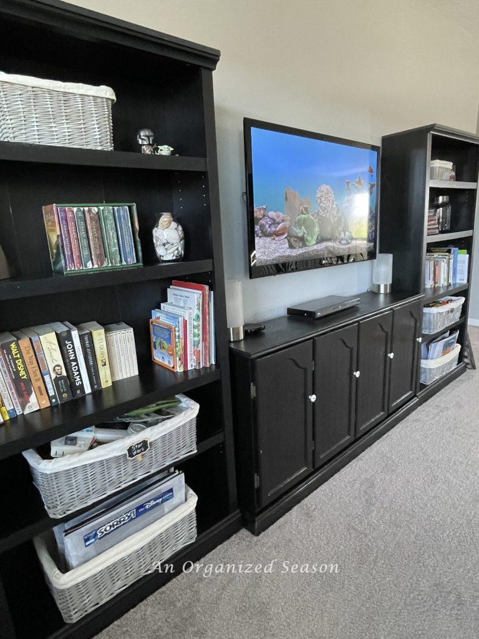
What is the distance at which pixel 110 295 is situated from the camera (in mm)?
1436

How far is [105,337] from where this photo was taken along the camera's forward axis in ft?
4.28

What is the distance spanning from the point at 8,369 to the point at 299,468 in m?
1.27

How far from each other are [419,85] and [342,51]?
37.2 inches

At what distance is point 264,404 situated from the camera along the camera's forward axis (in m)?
1.53

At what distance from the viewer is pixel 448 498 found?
1.75 metres

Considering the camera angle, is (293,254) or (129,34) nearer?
(129,34)

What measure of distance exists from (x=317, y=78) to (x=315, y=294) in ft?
3.84

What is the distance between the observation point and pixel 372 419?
7.09ft

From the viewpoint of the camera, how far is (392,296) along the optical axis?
2.39m

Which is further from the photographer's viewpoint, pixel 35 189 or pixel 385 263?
pixel 385 263

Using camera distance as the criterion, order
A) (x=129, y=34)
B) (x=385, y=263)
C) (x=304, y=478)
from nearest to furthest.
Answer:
1. (x=129, y=34)
2. (x=304, y=478)
3. (x=385, y=263)

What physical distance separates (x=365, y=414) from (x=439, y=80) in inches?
103

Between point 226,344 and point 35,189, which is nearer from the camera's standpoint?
point 35,189

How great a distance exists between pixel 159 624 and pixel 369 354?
1.49 metres

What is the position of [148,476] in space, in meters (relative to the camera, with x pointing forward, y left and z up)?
(1.31, 0.32, -0.54)

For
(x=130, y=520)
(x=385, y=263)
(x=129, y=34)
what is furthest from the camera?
(x=385, y=263)

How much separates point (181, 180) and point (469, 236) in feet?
8.14

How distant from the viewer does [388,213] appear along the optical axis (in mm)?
2543

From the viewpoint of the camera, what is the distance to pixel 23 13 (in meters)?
0.92

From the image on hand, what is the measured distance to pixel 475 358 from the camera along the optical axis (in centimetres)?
336

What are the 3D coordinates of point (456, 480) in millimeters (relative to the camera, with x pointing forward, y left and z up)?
(1871, -1070, -796)

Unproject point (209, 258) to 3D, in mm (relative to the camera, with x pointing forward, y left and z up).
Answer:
(1386, 111, 225)
